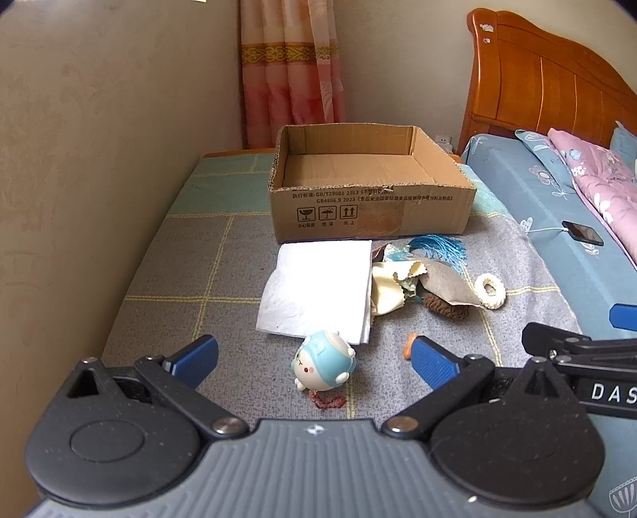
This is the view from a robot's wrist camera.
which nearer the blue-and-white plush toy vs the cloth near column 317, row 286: the blue-and-white plush toy
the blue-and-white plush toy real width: 50 mm
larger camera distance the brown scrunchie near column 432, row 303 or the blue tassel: the blue tassel
